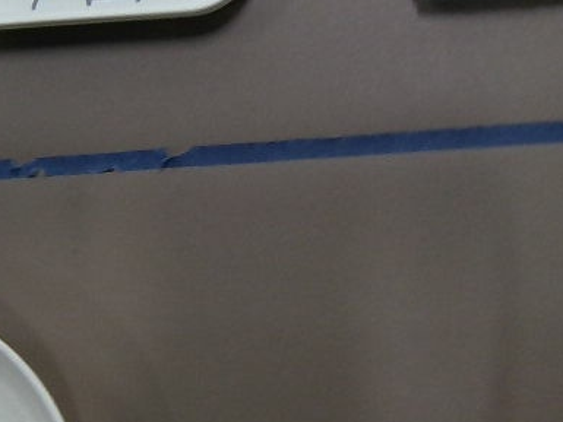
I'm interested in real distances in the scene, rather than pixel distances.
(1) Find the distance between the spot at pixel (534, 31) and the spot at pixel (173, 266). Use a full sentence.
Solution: The Euclidean distance from the spot at pixel (534, 31) to the spot at pixel (173, 266) measures 19.6 centimetres.
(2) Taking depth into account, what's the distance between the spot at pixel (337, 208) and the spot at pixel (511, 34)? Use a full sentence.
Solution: distance from the spot at pixel (337, 208) to the spot at pixel (511, 34) is roughly 11.0 centimetres
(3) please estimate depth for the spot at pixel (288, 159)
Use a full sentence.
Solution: The camera's distance to the spot at pixel (288, 159) comes out to 31.7 centimetres.
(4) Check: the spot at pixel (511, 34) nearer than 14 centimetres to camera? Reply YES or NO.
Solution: NO
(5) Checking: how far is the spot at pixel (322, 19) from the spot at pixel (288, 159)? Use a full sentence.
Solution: A string stretched from the spot at pixel (322, 19) to the spot at pixel (288, 159) would measure 6.8 centimetres.
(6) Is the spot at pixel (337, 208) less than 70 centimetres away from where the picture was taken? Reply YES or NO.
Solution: YES
